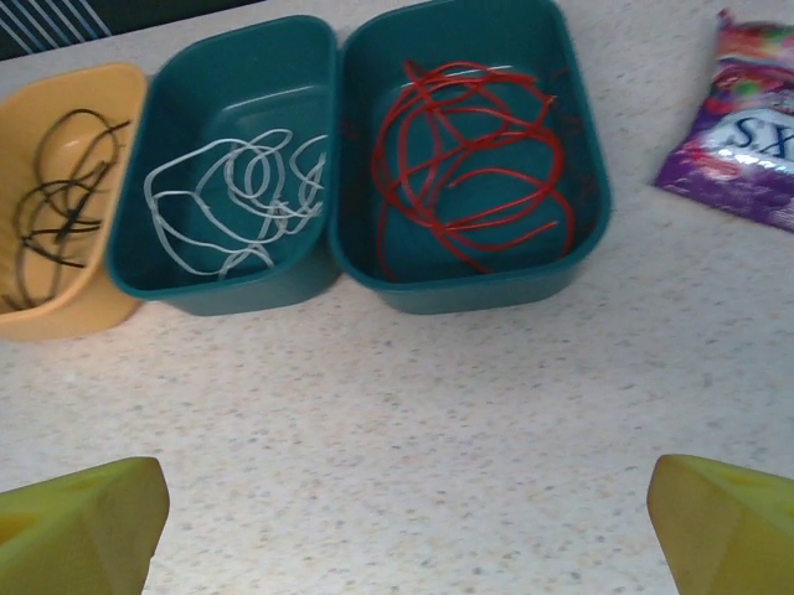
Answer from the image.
I need to know whether the purple candy packet is less than 9 in from the hand's fingertips. True or false?

False

Does the yellow tub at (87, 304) lie closer than 8.7 in to the tips of the claw? True or false?

False

